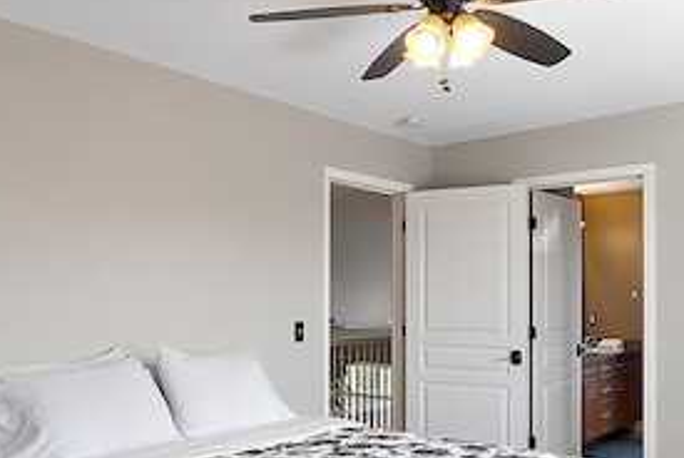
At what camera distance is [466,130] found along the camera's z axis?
473cm

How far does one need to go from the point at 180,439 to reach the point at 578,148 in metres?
3.02

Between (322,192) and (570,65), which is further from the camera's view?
(322,192)

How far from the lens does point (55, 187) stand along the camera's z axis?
2992 mm

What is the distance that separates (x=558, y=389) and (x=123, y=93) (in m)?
3.30

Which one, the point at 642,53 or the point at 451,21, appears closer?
the point at 451,21

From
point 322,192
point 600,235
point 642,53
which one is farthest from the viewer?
point 600,235

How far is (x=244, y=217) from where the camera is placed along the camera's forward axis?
12.5ft

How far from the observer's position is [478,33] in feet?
7.53

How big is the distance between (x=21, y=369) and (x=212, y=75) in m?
1.73

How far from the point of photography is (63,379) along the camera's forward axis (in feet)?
8.70

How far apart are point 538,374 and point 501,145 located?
1550 millimetres

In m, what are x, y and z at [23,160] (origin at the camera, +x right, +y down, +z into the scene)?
(-1.32, -0.27, 2.90)

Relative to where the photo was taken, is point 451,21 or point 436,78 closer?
point 451,21

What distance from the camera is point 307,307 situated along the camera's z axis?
4085 millimetres

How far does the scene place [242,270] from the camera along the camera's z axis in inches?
148

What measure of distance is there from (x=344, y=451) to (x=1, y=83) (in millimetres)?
2019

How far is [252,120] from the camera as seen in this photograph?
154 inches

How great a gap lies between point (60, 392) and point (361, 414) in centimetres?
347

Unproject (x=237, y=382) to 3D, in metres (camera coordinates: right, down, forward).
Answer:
(-0.50, 0.73, 3.19)

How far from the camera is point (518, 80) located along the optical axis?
3687 mm

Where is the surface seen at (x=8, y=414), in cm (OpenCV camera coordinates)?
(-123, 69, 246)

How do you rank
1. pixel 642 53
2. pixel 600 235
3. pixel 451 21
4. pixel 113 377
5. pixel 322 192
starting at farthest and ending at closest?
pixel 600 235 → pixel 322 192 → pixel 642 53 → pixel 113 377 → pixel 451 21
